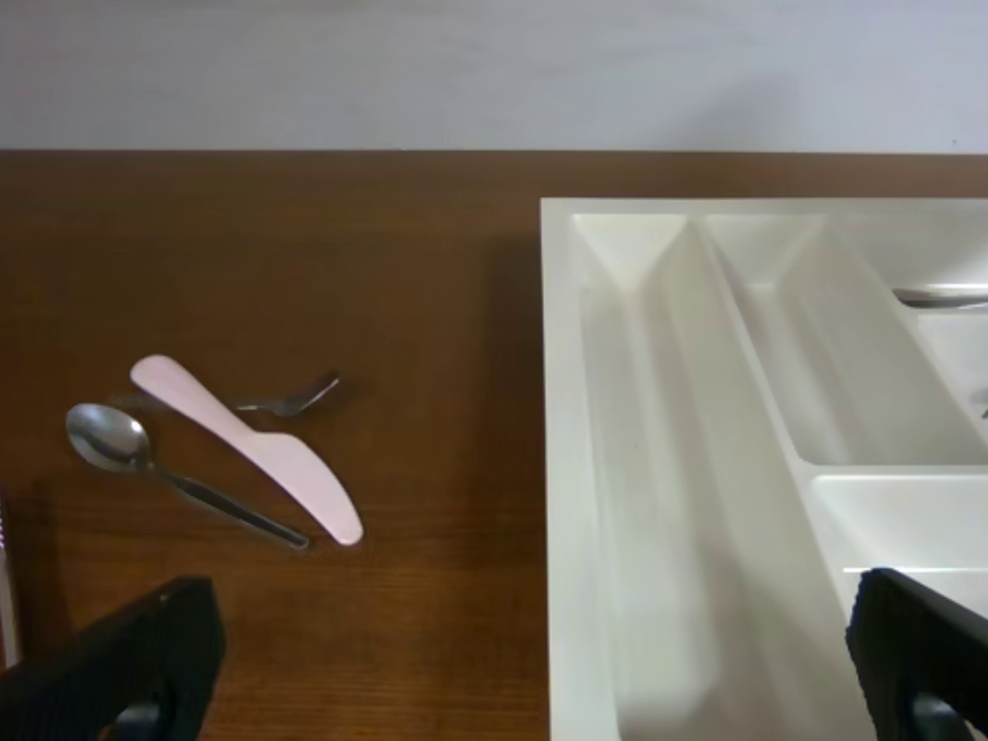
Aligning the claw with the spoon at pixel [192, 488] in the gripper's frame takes 15.8 cm left and 10.8 cm down.
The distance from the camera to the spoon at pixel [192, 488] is 30.1 cm.
